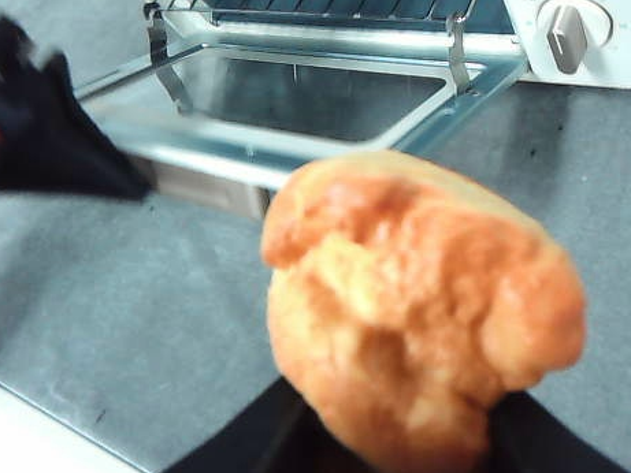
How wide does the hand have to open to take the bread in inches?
1.8
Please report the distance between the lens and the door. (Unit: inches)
18.8
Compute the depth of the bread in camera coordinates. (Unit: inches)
3.4
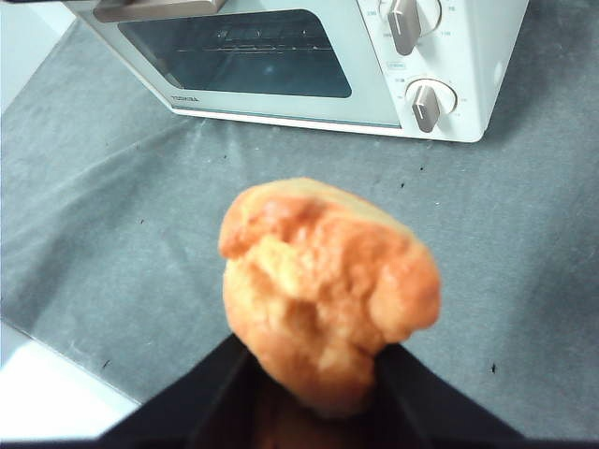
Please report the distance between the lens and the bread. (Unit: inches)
3.4
